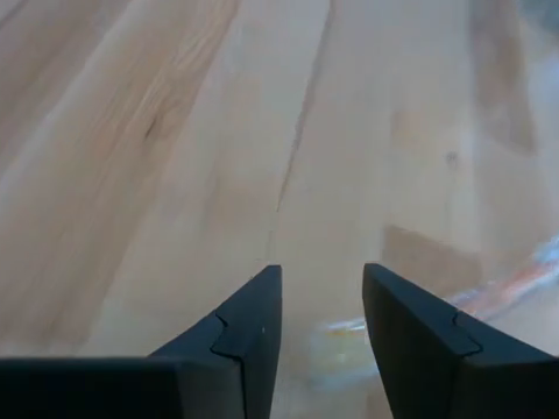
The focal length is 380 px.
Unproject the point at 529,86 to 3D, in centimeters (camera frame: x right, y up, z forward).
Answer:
(16.1, 7.9, 23.6)

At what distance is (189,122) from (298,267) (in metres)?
0.072

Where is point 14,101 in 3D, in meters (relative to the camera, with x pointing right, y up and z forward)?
(-0.094, 0.038, 0.136)

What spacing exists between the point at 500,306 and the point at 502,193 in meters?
0.061

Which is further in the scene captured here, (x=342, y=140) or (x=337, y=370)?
(x=342, y=140)

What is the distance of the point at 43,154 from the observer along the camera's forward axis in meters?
0.130

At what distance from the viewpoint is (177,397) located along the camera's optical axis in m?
0.035

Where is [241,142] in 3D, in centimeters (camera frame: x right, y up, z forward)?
(-1.5, 2.7, 15.4)

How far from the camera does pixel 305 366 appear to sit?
12.2 cm

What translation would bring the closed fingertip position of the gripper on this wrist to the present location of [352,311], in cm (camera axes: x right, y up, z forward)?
(1.2, -1.7, 2.6)

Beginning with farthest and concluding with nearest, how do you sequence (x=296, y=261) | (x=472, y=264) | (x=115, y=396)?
(x=472, y=264) > (x=296, y=261) > (x=115, y=396)

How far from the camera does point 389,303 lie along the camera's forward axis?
0.274 ft

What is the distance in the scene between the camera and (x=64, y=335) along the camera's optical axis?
108 millimetres

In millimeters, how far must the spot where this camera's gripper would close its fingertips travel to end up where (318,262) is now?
31

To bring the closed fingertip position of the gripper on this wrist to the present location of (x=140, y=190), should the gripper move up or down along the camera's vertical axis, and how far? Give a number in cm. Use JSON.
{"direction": "up", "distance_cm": 2.7}

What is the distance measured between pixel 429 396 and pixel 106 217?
0.354 feet

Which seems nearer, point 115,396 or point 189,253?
point 115,396

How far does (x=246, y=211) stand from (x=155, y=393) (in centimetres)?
10.7

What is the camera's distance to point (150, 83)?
15.5 cm

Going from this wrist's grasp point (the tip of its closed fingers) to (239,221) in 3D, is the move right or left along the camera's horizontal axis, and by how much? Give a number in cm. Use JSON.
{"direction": "left", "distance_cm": 2.8}

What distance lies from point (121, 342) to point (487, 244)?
0.152 meters

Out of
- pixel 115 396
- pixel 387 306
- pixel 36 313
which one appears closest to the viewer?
pixel 115 396

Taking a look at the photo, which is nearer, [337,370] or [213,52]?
[337,370]

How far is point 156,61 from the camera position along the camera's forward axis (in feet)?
0.529

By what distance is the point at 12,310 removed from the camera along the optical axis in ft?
0.353

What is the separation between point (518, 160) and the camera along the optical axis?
7.85 inches

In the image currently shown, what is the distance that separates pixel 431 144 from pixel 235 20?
115 mm
